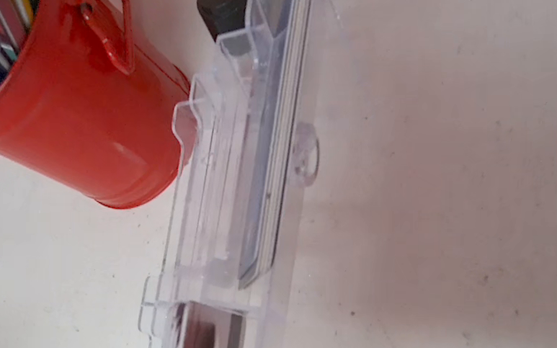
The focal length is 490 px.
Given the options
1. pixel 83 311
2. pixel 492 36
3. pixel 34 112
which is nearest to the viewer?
pixel 34 112

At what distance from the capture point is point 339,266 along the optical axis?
228 millimetres

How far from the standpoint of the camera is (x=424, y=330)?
205 millimetres

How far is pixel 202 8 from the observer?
0.231m

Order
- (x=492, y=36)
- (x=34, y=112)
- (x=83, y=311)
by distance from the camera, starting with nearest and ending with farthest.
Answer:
(x=34, y=112), (x=492, y=36), (x=83, y=311)

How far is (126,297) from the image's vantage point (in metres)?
0.267

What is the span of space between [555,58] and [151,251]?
8.12 inches

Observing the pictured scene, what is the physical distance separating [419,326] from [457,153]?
0.072 m

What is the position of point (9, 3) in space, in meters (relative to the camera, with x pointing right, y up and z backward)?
(-0.096, 0.056, -0.172)

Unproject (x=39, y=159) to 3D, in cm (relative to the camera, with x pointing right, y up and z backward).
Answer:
(-11.8, 0.7, -22.8)

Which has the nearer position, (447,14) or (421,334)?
(421,334)

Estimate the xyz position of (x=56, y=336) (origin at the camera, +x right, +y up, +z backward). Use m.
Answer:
(-0.141, -0.095, -0.277)

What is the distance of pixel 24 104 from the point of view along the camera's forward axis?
0.197 m

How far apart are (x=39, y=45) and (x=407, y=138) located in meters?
0.162

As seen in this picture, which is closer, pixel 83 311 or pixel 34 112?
pixel 34 112

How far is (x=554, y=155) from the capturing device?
0.698 feet

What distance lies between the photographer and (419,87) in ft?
0.801

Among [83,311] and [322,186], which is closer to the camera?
[322,186]

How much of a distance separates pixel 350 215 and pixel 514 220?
0.065 metres

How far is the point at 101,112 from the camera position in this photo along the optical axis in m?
0.228

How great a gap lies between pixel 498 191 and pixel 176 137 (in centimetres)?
16.0

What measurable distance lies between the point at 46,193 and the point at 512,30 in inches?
10.97

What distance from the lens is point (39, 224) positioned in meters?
0.314
